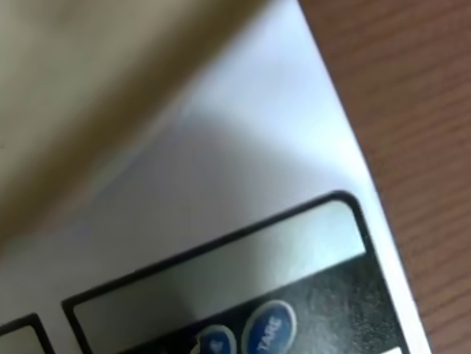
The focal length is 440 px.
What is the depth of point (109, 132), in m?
0.094
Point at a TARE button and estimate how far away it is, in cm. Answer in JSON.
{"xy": [270, 327], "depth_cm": 9.8}
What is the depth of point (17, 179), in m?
0.093
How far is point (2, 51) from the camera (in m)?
0.094
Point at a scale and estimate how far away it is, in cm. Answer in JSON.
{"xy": [222, 247], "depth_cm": 9.5}
